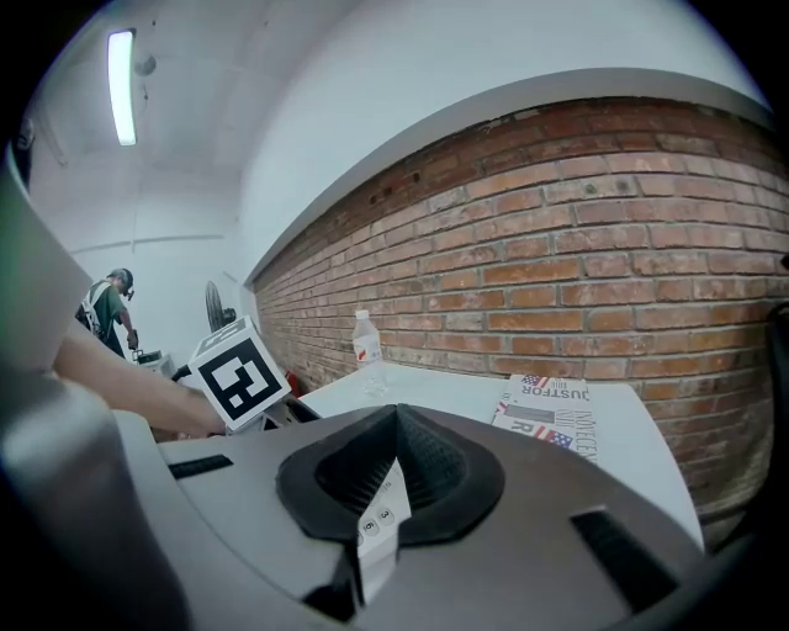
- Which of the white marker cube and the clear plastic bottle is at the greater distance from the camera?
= clear plastic bottle
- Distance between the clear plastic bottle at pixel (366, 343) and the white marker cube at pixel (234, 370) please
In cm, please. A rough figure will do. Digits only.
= 34
